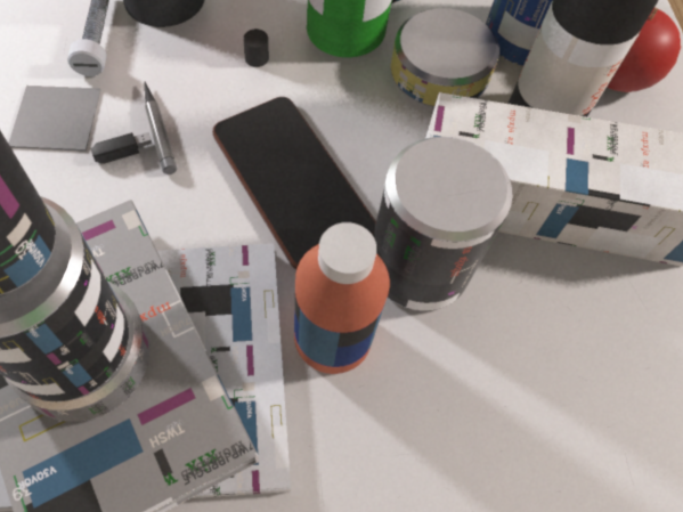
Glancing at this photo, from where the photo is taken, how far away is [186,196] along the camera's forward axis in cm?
51.6

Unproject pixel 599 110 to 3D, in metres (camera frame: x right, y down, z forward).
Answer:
(0.212, -0.121, 0.582)

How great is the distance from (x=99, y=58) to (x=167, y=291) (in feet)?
0.76

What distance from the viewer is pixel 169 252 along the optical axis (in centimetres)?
48.1

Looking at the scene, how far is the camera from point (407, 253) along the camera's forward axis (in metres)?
0.42

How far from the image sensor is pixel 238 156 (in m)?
0.53

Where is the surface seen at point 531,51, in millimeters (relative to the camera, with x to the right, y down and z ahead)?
(138, -150, 508)

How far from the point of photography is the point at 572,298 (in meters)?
0.50

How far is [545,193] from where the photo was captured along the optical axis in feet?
1.53

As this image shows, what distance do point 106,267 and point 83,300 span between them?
150mm

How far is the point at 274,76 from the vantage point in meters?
0.58

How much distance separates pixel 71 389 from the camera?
0.35 meters

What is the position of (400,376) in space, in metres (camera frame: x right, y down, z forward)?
(0.039, 0.081, 0.463)

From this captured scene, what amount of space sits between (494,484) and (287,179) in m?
0.26

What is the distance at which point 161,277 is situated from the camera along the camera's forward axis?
0.45m
